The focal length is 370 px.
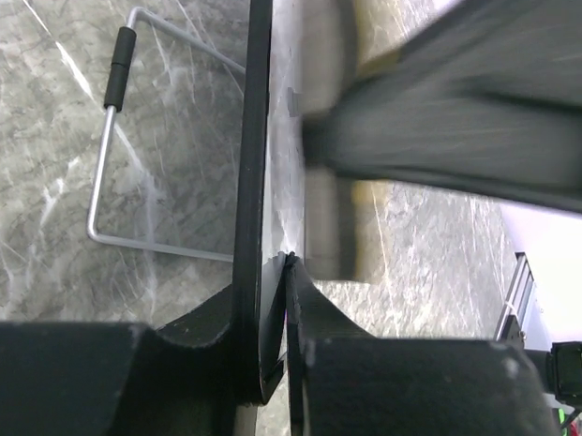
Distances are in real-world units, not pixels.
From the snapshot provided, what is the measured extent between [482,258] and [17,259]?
0.629 meters

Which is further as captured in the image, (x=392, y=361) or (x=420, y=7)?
(x=420, y=7)

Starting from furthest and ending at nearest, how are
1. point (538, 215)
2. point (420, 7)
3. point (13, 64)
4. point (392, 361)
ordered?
point (538, 215)
point (420, 7)
point (13, 64)
point (392, 361)

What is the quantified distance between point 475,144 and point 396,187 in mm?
372

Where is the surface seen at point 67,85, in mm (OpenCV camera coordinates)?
(-126, -74, 204)

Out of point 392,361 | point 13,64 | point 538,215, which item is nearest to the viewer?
point 392,361

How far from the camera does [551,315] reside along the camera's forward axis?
81.8 cm

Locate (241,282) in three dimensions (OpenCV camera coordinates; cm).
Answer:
(-1.2, 1.5, 8.8)

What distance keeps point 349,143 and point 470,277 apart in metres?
0.557

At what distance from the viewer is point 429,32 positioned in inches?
3.27

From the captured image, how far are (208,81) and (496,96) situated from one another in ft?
0.758

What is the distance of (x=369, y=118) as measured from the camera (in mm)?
81

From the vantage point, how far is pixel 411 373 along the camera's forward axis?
0.032 metres

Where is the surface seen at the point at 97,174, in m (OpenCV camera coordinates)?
(-0.111, -0.025, 0.208)

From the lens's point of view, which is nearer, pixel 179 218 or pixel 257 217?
pixel 257 217

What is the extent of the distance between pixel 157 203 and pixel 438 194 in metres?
0.417

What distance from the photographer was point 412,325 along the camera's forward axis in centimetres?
42.2

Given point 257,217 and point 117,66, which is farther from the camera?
point 117,66

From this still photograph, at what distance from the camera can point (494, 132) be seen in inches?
3.29

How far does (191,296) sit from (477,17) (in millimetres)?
212

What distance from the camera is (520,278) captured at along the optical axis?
74.7 centimetres

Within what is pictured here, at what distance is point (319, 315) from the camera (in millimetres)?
87

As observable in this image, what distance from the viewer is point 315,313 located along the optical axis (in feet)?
0.287
